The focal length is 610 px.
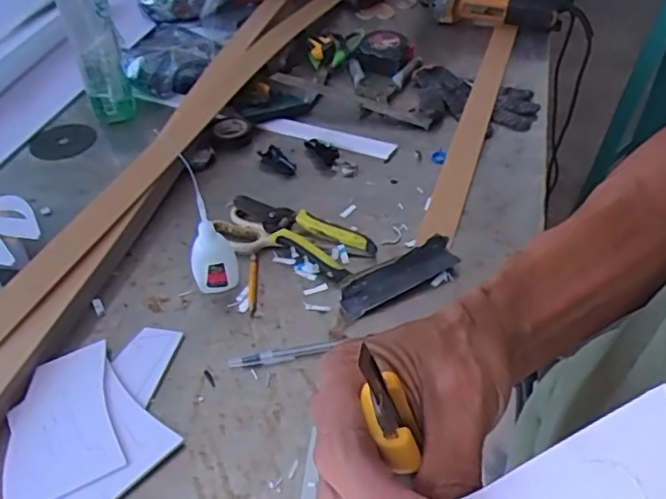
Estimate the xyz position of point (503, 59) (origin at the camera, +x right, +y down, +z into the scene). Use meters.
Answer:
(0.285, -0.317, 1.019)

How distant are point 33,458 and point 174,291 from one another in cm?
20.5

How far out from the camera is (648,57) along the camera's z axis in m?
1.518

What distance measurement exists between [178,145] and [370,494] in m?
0.671

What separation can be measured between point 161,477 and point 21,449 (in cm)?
11.9

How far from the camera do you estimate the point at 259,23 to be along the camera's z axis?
1007 mm

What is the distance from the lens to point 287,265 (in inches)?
25.91

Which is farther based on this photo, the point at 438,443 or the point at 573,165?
the point at 573,165

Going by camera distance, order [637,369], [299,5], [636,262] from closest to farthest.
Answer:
[637,369], [636,262], [299,5]

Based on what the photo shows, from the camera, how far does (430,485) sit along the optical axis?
21.6 cm

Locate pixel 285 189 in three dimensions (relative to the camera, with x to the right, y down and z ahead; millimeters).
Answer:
(-58, -74, 756)

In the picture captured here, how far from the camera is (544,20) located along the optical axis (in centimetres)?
109.1

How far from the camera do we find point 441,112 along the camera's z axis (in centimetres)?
87.9

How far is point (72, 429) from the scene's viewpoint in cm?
50.2

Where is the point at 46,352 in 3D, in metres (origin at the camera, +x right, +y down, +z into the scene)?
(-0.264, 0.095, 0.562)

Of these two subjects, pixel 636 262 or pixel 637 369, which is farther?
pixel 636 262

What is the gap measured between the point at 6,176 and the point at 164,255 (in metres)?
0.252

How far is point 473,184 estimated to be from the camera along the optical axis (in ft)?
2.483

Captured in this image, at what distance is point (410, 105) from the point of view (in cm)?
89.9

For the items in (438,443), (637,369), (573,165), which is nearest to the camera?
(438,443)

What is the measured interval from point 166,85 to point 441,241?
509 mm

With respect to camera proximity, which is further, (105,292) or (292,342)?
(105,292)

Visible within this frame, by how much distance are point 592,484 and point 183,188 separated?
619 mm
